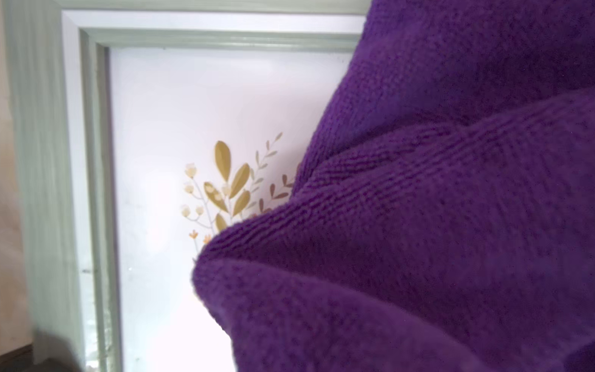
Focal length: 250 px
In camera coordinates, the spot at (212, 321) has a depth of 4.3 in.
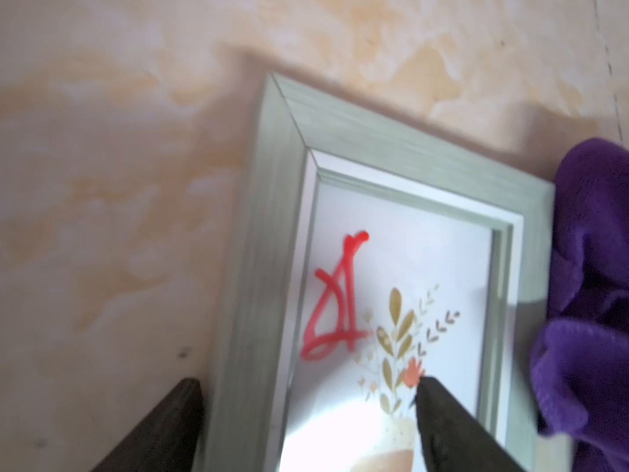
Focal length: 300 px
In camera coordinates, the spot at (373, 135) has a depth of 4.3 in.
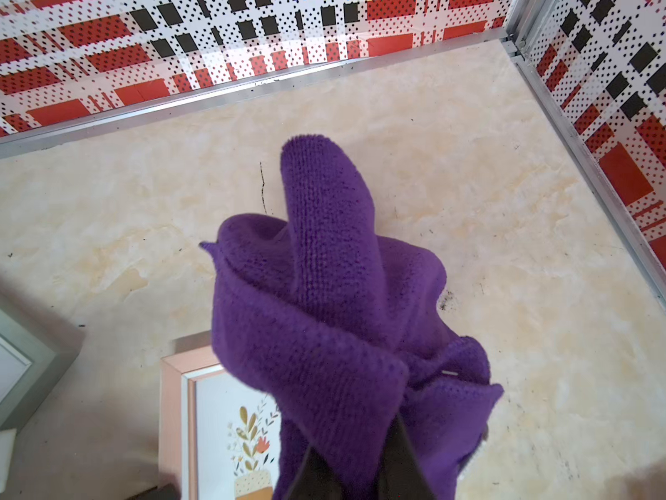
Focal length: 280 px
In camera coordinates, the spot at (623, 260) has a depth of 10.9 in.
